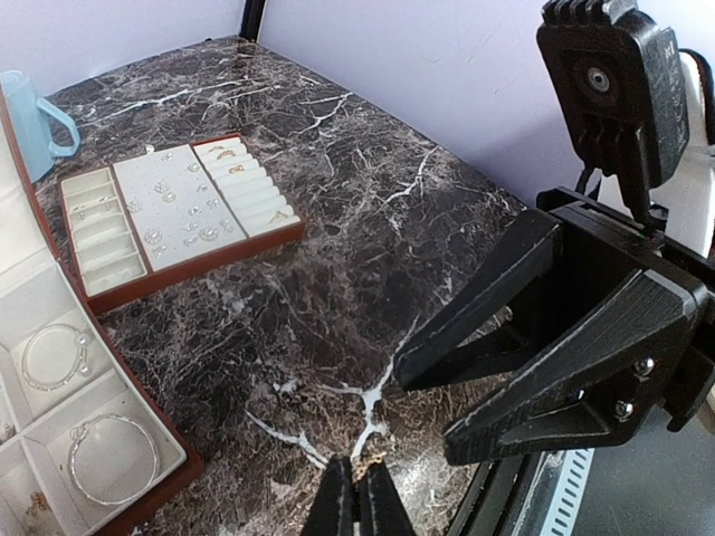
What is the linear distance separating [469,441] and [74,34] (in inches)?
26.42

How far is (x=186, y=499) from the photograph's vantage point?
0.688 feet

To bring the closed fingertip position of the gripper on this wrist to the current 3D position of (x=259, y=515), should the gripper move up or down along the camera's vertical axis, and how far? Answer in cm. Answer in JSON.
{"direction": "down", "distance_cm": 11.2}

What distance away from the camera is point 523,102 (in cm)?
52.6

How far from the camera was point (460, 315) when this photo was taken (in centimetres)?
11.9

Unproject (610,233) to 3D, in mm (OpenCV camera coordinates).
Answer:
(89, -12, 109)

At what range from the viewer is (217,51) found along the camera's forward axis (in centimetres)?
58.4

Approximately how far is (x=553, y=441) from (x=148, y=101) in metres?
0.565

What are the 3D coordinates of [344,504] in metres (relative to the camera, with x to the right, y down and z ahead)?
(-0.001, 0.049, 0.070)

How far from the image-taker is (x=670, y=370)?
86 millimetres

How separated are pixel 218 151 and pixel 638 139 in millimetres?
392

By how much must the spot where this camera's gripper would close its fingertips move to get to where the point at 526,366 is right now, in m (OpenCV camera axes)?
(0.046, -0.028, 0.002)

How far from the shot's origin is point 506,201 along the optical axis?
539mm

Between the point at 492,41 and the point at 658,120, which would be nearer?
the point at 658,120

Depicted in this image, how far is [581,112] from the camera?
8.9 cm

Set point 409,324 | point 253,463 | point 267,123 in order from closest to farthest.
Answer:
point 253,463
point 409,324
point 267,123

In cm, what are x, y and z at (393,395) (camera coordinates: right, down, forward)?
(3.8, 10.4, 30.4)

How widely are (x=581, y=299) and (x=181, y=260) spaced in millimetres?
281

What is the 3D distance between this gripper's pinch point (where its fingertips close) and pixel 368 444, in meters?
0.197

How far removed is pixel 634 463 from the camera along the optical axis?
1.034 feet

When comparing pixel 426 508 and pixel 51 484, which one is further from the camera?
pixel 426 508

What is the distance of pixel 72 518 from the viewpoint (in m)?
0.157

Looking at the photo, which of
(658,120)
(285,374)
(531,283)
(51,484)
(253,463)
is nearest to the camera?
(658,120)

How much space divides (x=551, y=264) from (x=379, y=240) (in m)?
0.283

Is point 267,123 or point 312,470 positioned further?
point 267,123

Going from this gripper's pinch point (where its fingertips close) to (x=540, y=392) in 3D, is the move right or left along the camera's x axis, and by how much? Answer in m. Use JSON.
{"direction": "right", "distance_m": 0.047}

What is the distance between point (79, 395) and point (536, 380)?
0.827ft
